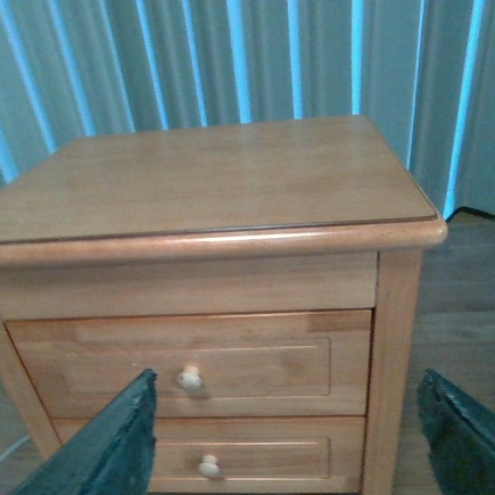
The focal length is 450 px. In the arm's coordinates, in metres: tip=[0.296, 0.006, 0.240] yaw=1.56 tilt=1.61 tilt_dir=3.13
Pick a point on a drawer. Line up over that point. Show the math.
Drawer: at (244, 365)
Where the gripper would land: below the picture
Offset right in the picture ≈ -0.038 m
Offset up in the picture ≈ 0.297 m
Picture right, in the arm's axes = (cos(yaw), sin(yaw)) = (cos(1.56), sin(1.56)) = (0.011, 1.000)
Picture up, in the arm's axes = (-sin(yaw), cos(yaw)) = (-1.000, 0.011)
Move = offset right × picture right + offset up × picture up = -0.038 × (0.011, 1.000) + 0.297 × (-1.000, 0.011) = (-0.297, -0.035) m
New position = tip + move = (0.296, 0.006) + (-0.297, -0.035) = (-0.001, -0.029) m
Distance to move = √((-0.297)² + (-0.035)²) = 0.299 m
Lined up to begin with (within 0.02 m)? 0.299 ≥ 0.02, so no
